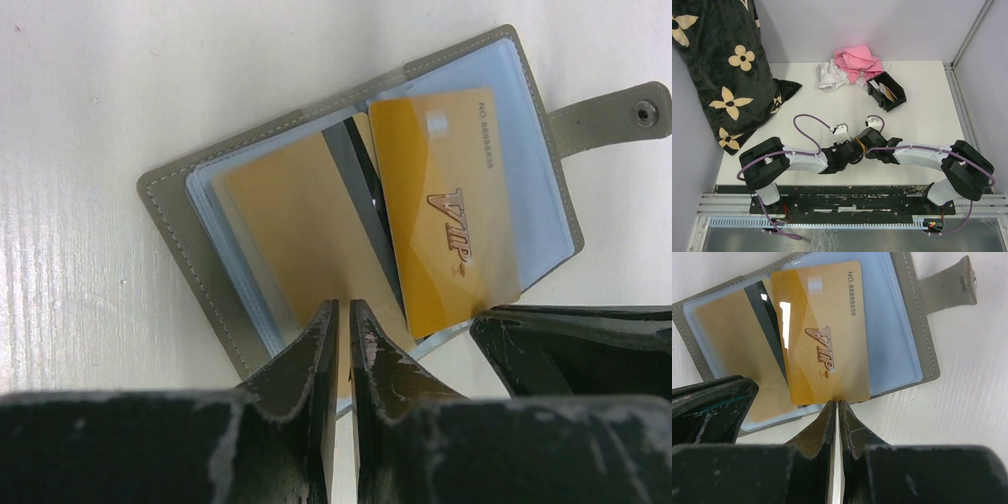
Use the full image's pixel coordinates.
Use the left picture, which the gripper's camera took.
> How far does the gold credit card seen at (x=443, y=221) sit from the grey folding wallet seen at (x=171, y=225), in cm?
Somewhere around 9.3 centimetres.
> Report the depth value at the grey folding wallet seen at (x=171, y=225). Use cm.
Looks like 13.6 centimetres.
